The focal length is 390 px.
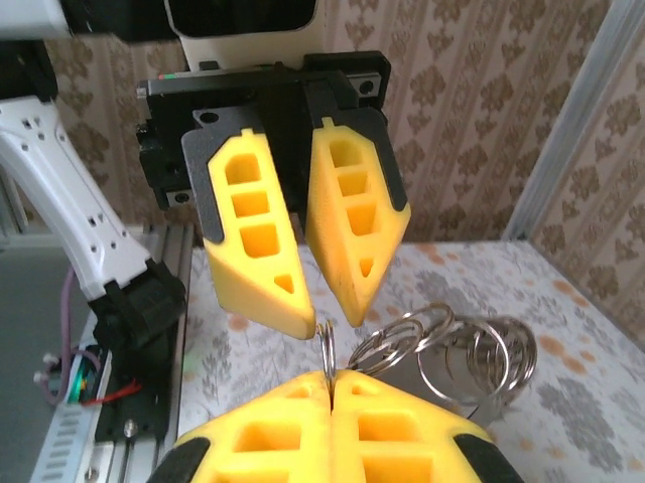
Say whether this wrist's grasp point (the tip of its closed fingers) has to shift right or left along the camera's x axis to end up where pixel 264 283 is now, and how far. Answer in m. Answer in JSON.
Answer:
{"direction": "left", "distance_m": 0.018}

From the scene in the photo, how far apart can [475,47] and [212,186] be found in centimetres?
69.6

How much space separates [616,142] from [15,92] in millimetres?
889

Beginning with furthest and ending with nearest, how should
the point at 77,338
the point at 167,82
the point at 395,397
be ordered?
the point at 77,338 → the point at 167,82 → the point at 395,397

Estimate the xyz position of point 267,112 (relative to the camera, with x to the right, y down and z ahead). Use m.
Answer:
(-0.021, -0.047, 0.143)

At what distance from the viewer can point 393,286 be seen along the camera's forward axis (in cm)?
68.2

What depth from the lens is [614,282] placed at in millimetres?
720

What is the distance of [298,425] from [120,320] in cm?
37.9

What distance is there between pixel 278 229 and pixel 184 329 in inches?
19.12

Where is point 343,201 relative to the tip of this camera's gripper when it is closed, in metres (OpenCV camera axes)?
(0.004, -0.048, 0.030)

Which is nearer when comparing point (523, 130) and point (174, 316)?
point (174, 316)

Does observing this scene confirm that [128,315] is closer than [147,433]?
Yes

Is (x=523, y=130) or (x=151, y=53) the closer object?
(x=151, y=53)

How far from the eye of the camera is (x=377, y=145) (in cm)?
13.3

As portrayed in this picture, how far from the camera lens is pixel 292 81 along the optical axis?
13.8 cm

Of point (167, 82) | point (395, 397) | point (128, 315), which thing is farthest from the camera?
point (128, 315)

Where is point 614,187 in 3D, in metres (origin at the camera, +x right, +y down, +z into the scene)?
(0.532, -0.099, 0.716)

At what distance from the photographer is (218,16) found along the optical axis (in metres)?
0.12

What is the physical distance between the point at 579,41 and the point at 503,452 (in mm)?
698

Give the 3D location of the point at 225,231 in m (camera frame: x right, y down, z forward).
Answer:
(-0.029, -0.003, 0.113)

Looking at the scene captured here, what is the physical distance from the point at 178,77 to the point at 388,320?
1.741 feet

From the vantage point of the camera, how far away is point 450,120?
0.74 metres

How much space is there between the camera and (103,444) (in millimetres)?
405

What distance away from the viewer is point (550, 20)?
2.182 ft

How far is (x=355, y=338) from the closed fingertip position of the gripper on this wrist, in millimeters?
494

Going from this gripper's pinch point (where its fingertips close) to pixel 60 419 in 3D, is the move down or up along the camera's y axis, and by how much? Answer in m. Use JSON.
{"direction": "down", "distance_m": 0.158}

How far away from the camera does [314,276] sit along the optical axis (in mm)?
677
